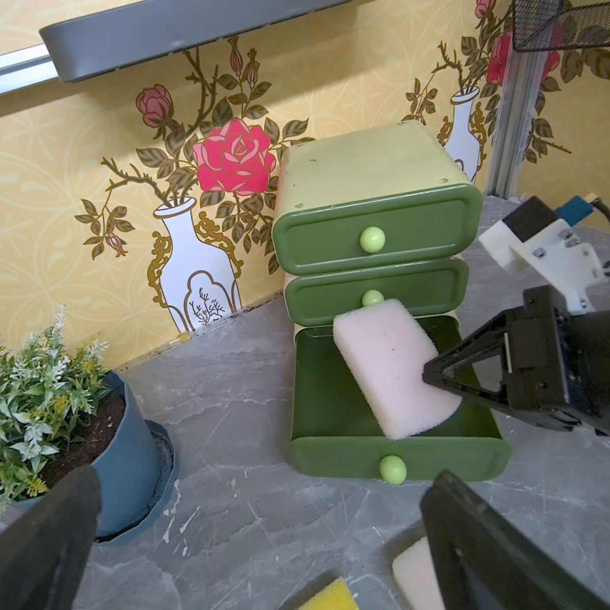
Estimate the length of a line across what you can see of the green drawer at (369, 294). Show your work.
Physical span ≈ 18.7 cm
Endpoints: (286, 304), (466, 283)
Span in the image = √((466 − 286)² + (304 − 283)²) = 181 px
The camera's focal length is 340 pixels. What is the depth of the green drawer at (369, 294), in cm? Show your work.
Distance = focal length × physical span ÷ span in the image = 340 × 18.7 ÷ 181 = 35.1 cm
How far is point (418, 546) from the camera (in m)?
0.299
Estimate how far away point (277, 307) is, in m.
0.598
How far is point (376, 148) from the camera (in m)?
0.409
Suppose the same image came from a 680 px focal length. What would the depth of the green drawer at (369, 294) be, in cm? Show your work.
Distance = focal length × physical span ÷ span in the image = 680 × 18.7 ÷ 181 = 70.3 cm
